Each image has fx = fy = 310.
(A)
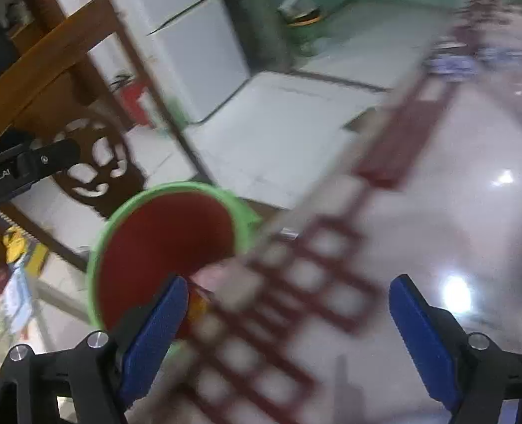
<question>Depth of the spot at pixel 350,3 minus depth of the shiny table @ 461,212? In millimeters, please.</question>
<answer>1973 millimeters.</answer>
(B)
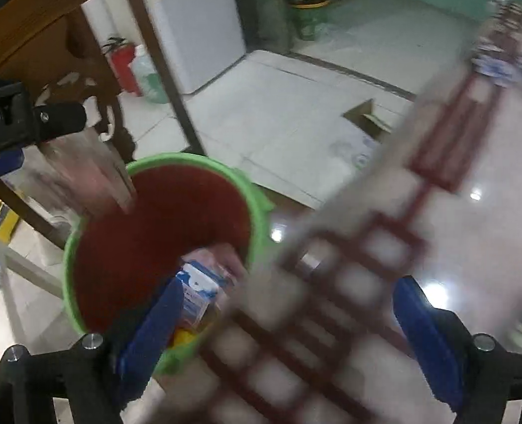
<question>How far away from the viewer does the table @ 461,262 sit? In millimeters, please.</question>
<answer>156 millimeters.</answer>
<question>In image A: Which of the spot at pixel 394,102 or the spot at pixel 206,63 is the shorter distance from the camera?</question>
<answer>The spot at pixel 394,102.</answer>
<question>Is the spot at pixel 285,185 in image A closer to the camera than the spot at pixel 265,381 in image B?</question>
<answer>No.</answer>
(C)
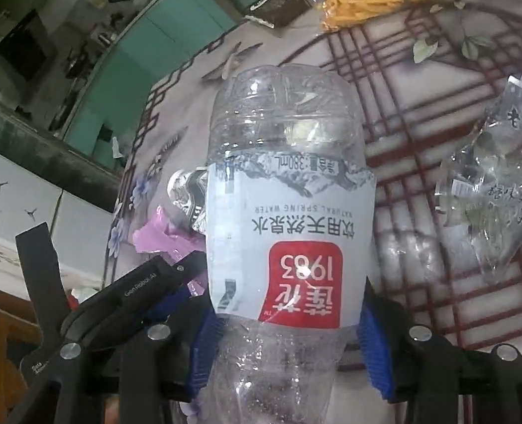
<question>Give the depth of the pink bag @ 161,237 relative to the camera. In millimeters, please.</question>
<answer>294 millimeters.</answer>
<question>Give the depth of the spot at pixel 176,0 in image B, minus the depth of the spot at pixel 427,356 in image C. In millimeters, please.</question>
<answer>1075 millimeters.</answer>
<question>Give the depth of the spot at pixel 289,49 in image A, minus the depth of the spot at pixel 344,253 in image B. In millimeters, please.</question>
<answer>1491 millimeters.</answer>
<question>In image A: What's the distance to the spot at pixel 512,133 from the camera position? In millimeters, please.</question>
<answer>210 millimeters.</answer>
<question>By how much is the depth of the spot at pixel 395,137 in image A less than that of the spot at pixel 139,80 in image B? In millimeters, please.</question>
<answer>1223 millimeters.</answer>
